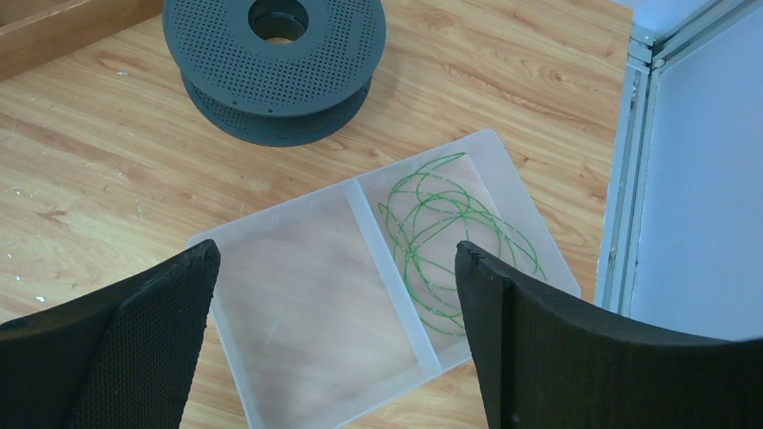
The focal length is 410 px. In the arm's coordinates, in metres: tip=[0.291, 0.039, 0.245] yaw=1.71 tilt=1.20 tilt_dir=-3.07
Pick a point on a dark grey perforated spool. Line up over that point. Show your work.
Dark grey perforated spool: at (278, 92)
Spot straight below the gripper: (303, 302)
Gap right in the picture ~ -0.033 m
Gap up in the picture ~ 0.167 m
Picture right, in the arm's axes = (cos(yaw), sin(yaw)) = (cos(1.71), sin(1.71)) = (-0.139, 0.990)
Picture up, in the arm's axes = (-sin(yaw), cos(yaw)) = (-0.990, -0.139)
Move = gap right * picture right + gap up * picture up = -0.033 * (-0.139, 0.990) + 0.167 * (-0.990, -0.139) = (-0.161, -0.056) m
New position = tip + move = (0.291, 0.039) + (-0.161, -0.056) = (0.130, -0.017) m
Length of the move = sqrt((-0.161)**2 + (-0.056)**2) = 0.170 m
Lined up before moving (within 0.02 m)? 0.170 >= 0.02, so no
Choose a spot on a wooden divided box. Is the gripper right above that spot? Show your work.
Wooden divided box: at (25, 22)
Spot straight below the gripper: (303, 302)
Gap right in the picture ~ -0.252 m
Gap up in the picture ~ 0.224 m
Picture right, in the arm's axes = (cos(yaw), sin(yaw)) = (cos(1.71), sin(1.71)) = (-0.139, 0.990)
Picture up, in the arm's axes = (-sin(yaw), cos(yaw)) = (-0.990, -0.139)
Move = gap right * picture right + gap up * picture up = -0.252 * (-0.139, 0.990) + 0.224 * (-0.990, -0.139) = (-0.187, -0.281) m
New position = tip + move = (0.291, 0.039) + (-0.187, -0.281) = (0.104, -0.242) m
Length of the move = sqrt((-0.187)**2 + (-0.281)**2) = 0.338 m
Lined up (within 0.02 m)? 0.338 >= 0.02, so no
